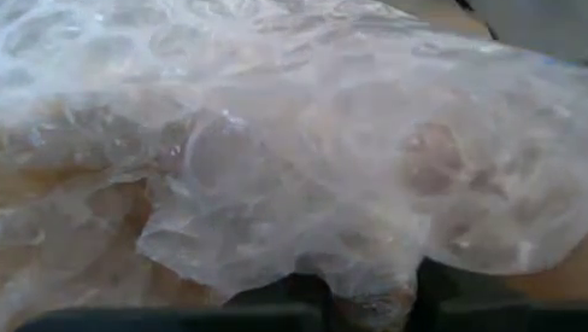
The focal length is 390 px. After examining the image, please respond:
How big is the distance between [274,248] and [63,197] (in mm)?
53

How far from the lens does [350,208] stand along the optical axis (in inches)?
3.16

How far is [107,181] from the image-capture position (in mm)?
94

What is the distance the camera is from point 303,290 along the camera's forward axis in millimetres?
62

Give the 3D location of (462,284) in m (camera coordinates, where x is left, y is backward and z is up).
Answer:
(-0.028, -0.063, -0.020)

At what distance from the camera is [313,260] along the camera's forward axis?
2.89 inches

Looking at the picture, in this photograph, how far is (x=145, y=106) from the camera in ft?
0.293

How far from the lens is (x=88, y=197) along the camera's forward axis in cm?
9.5

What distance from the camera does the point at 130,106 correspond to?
3.50 inches

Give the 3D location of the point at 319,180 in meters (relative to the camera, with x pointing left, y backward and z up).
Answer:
(-0.006, -0.083, -0.003)

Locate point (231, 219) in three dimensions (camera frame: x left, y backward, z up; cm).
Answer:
(1.4, -8.7, -1.2)

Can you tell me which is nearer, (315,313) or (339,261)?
(315,313)

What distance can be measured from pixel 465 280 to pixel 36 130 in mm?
93

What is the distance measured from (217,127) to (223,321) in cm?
5.8

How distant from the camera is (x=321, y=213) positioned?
0.081m

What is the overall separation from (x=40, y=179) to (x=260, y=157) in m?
0.053

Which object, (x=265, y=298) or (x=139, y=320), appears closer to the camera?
(x=139, y=320)

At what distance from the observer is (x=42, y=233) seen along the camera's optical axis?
95 millimetres

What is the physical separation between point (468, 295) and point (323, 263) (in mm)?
25

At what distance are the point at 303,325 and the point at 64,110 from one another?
8.0 cm
